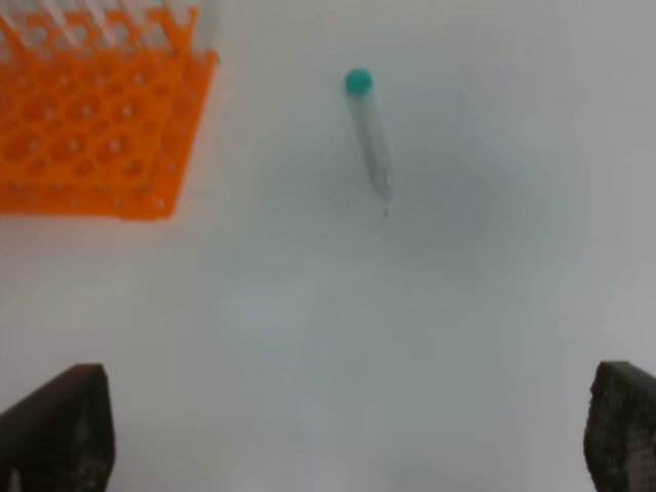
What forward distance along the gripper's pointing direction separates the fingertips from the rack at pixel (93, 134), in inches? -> 13.6
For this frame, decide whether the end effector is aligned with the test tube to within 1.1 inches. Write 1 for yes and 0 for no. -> 0
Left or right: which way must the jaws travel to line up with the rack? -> left
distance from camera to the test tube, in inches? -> 18.8
